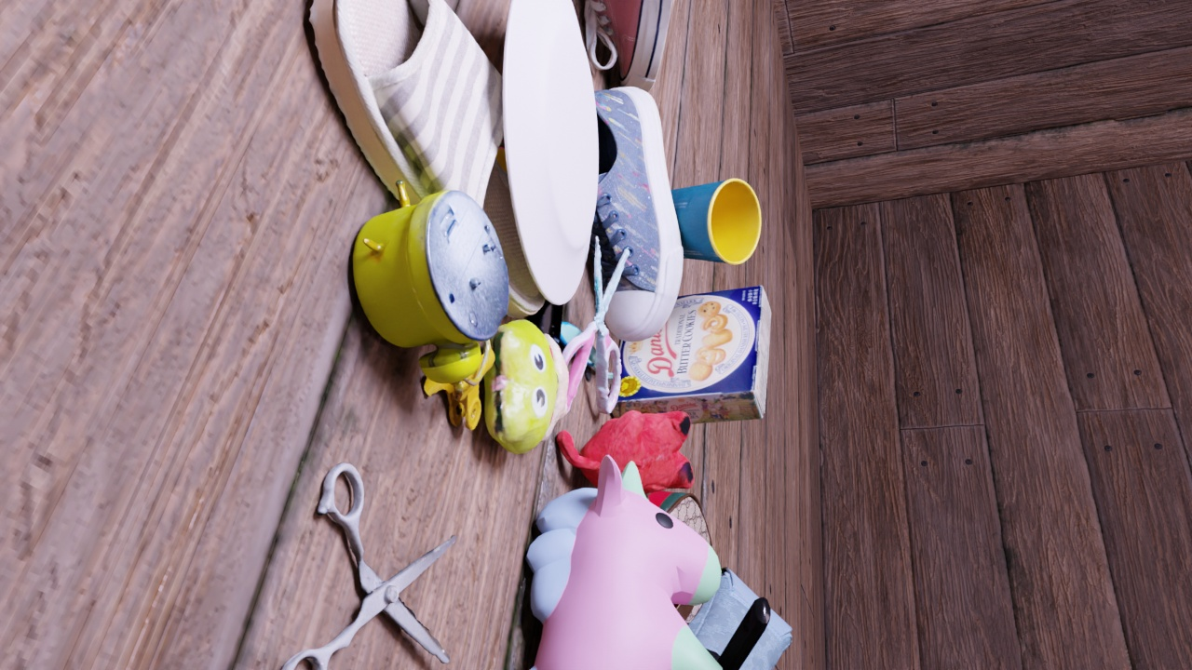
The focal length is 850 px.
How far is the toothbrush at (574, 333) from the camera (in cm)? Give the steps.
Opposite edges: (559, 328), (613, 375)
Real size parallel to the image plane ≈ 6.3 cm
Size in the image = sqrt((613 - 559)^2 + (375 - 328)^2) = 72 px
Depth = focal length * real size / size in the image = 850 * 6.3 / 72 = 74.4 cm
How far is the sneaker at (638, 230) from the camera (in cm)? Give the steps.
Opposite edges: (619, 87), (649, 337)
Real size parallel to the image plane ≈ 22.8 cm
Size in the image = sqrt((649 - 619)^2 + (337 - 87)^2) = 252 px
Depth = focal length * real size / size in the image = 850 * 22.8 / 252 = 76.9 cm
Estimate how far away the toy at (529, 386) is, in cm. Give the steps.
Opposite edges: (524, 319), (524, 453)
Real size parallel to the image plane ≈ 9.3 cm
Size in the image = 453 - 319 = 134 px
Depth = focal length * real size / size in the image = 850 * 9.3 / 134 = 59.0 cm
